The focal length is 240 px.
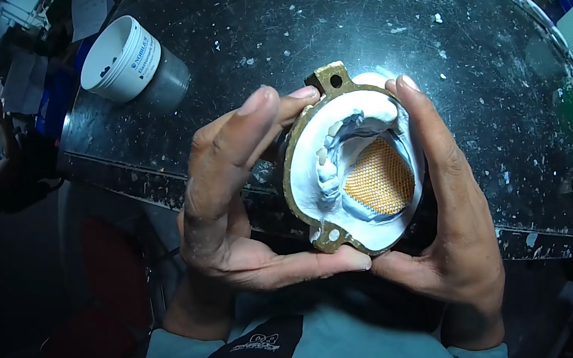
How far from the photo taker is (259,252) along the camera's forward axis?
142 mm

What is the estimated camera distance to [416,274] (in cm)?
13.0

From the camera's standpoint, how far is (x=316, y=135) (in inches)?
4.18

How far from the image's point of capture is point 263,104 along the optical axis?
0.069 meters

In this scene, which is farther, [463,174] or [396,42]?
[396,42]

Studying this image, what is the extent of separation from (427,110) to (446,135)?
0.63 inches

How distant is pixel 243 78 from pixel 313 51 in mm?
69

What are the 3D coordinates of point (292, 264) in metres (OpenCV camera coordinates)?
(0.003, 0.051, 0.134)

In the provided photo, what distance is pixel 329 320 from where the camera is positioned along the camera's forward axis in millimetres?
248

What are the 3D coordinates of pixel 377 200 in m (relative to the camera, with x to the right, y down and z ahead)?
(0.057, 0.013, 0.139)

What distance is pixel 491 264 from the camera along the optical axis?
10.4cm

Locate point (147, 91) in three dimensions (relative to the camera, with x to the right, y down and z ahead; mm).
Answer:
(-161, -99, 221)

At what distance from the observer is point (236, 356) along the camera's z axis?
196 mm

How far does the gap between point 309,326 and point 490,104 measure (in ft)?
1.046

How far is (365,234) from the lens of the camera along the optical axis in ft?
0.452

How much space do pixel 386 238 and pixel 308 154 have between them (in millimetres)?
83

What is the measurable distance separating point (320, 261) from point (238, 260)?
47 mm

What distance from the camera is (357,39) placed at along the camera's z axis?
0.606 ft

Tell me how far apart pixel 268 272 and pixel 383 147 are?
0.106 metres
